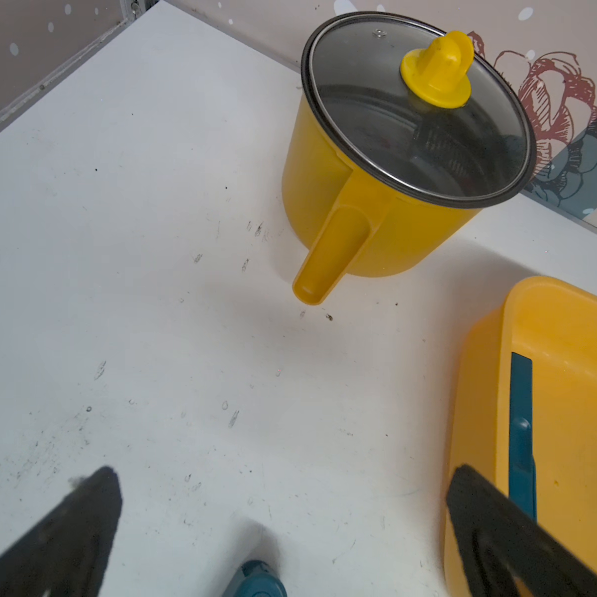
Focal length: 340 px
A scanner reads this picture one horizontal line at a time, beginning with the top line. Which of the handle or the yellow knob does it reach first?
the yellow knob
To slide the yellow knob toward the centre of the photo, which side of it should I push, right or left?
right
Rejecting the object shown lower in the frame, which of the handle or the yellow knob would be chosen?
the yellow knob
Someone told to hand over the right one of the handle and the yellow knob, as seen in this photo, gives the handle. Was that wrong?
yes
